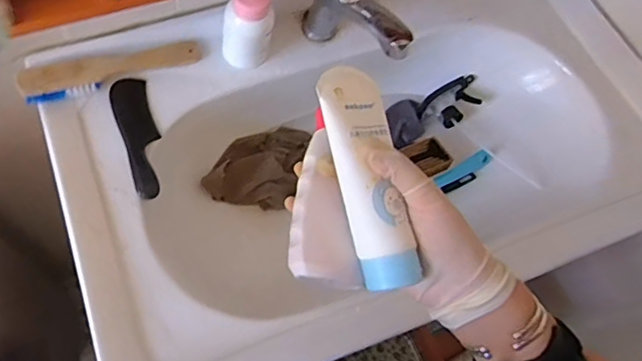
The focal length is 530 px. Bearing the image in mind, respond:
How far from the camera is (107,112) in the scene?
25.63 inches

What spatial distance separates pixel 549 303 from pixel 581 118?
38.2cm

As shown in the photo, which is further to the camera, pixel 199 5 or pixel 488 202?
pixel 488 202

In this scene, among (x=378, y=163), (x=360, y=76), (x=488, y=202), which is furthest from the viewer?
(x=488, y=202)

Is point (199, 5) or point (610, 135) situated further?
point (610, 135)

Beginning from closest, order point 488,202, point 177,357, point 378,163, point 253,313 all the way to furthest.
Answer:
point 378,163
point 177,357
point 253,313
point 488,202

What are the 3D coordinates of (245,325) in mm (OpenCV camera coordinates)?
(-86, 160, 588)

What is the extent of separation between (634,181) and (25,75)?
819 mm

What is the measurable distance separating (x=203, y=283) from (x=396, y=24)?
0.420 metres

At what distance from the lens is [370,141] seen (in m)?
0.358

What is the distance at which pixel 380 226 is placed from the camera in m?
0.354

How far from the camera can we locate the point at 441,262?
0.360 meters

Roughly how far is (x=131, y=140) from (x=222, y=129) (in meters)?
0.136

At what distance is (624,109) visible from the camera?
2.657 ft

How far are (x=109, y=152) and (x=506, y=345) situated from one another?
48.4 cm

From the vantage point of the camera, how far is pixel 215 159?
73.8 cm

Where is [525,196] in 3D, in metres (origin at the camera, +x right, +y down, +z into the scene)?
(0.288, 0.021, 0.814)

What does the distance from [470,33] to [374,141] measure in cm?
56.4

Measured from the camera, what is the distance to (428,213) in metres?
0.355

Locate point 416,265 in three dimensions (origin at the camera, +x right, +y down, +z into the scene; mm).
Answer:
(59, 54, 356)

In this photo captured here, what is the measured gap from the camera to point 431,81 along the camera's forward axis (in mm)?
888

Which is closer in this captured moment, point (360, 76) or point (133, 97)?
point (360, 76)

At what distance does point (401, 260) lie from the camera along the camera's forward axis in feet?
1.160
